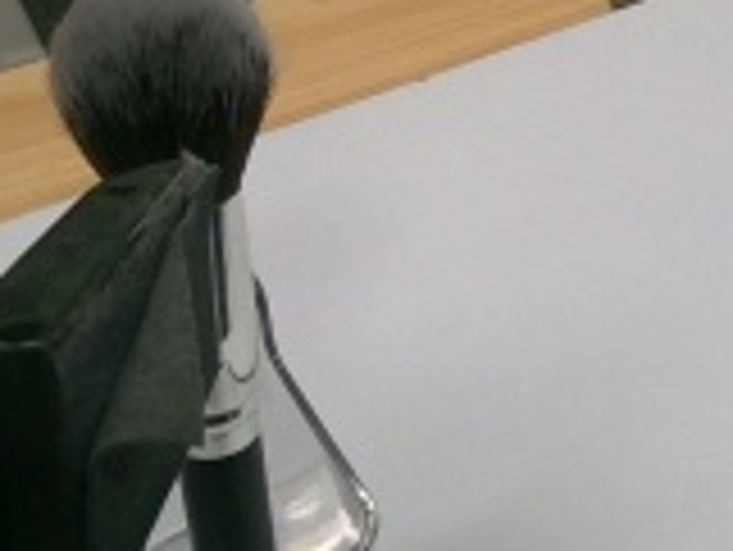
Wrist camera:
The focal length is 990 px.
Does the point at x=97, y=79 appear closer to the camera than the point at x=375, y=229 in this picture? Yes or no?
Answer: yes
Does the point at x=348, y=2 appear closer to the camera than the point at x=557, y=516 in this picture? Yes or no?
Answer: no
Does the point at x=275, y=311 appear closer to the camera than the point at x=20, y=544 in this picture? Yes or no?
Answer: no
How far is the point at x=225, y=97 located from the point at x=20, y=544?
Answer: approx. 0.092 m
